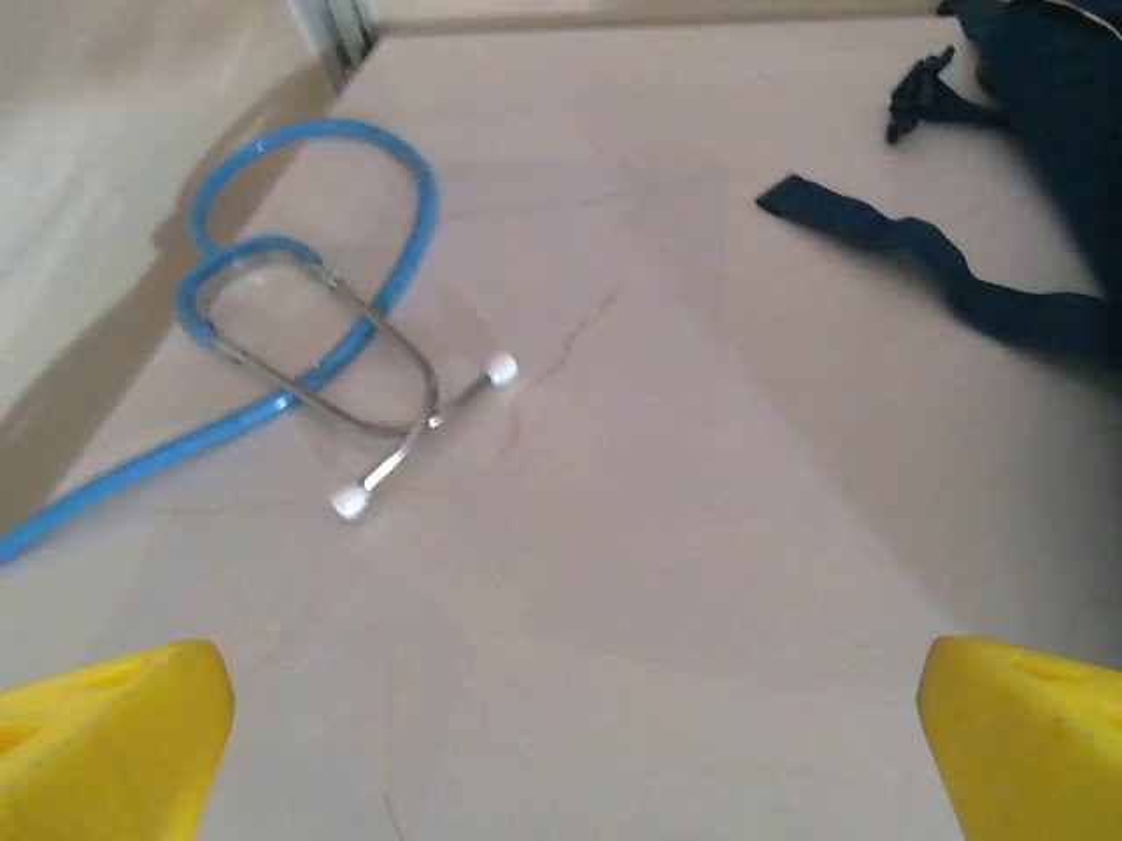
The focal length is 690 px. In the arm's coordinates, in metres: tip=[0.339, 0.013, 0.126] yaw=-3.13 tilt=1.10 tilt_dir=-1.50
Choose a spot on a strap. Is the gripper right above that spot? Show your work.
Strap: pixel (1061, 323)
Where the gripper would land: (626, 803)
Offset right in the image ~ 0.161 m
Offset up in the image ~ 0.141 m
Image right, in the arm's axes = (cos(yaw), sin(yaw)) = (cos(-3.13), sin(-3.13)) = (-1.000, -0.012)
Image up, in the arm's axes = (-sin(yaw), cos(yaw)) = (0.012, -1.000)
Move = offset right * image right + offset up * image up = 0.161 * (-1.000, -0.012) + 0.141 * (0.012, -1.000) = (-0.159, -0.143) m
Goal = tip + move = (0.339, 0.013) + (-0.159, -0.143) = (0.180, -0.130) m
Distance to move = sqrt((-0.159)**2 + (-0.143)**2) = 0.214 m
Lined up (within 0.02 m)? 0.214 >= 0.02, so no
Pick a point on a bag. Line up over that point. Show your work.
Bag: pixel (1049, 53)
Where the gripper would land: (626, 803)
Offset right in the image ~ 0.207 m
Offset up in the image ~ 0.283 m
Image right, in the arm's axes = (cos(yaw), sin(yaw)) = (cos(-3.13), sin(-3.13)) = (-1.000, -0.012)
Image up, in the arm's axes = (-sin(yaw), cos(yaw)) = (0.012, -1.000)
Move = offset right * image right + offset up * image up = 0.207 * (-1.000, -0.012) + 0.283 * (0.012, -1.000) = (-0.204, -0.285) m
Goal = tip + move = (0.339, 0.013) + (-0.204, -0.285) = (0.135, -0.272) m
Distance to move = sqrt((-0.204)**2 + (-0.285)**2) = 0.350 m
Lined up before the move (within 0.02 m)? 0.350 >= 0.02, so no
